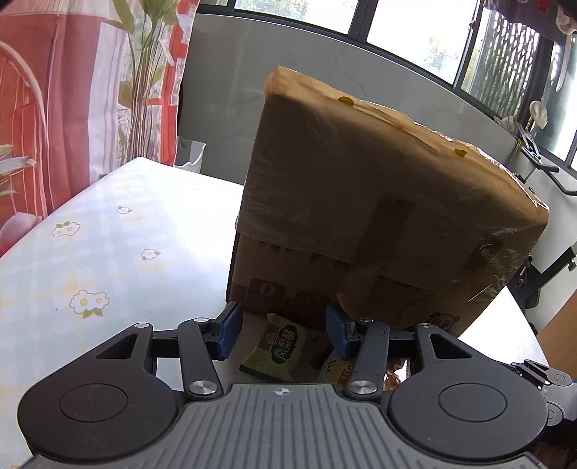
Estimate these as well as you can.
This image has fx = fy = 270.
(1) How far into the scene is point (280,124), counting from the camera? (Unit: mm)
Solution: 172 mm.
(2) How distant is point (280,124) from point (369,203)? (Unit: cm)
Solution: They're about 8.6 cm apart.
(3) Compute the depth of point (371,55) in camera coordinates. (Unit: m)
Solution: Its depth is about 1.179 m.
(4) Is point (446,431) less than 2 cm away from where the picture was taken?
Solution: no
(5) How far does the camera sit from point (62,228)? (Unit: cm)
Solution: Somewhere near 28.7 cm.
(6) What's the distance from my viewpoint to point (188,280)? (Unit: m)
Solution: Its depth is about 0.294 m.
